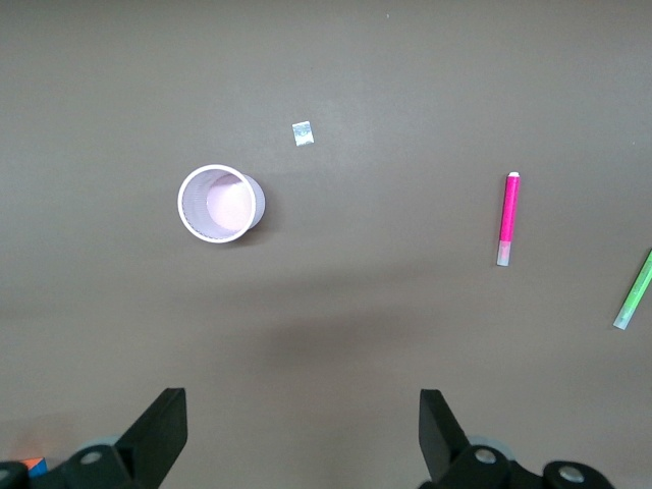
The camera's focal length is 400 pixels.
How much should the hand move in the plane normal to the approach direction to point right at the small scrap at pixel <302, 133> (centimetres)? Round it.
It's 3 centimetres left and 18 centimetres up in the gripper's frame.
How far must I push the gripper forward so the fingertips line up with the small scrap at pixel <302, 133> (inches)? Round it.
Close to 15 inches.
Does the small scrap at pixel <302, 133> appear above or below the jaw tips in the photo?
The small scrap at pixel <302, 133> appears above the jaw tips in the photo.
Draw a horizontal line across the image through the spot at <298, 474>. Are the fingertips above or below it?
In the image, the fingertips are above the spot at <298, 474>.
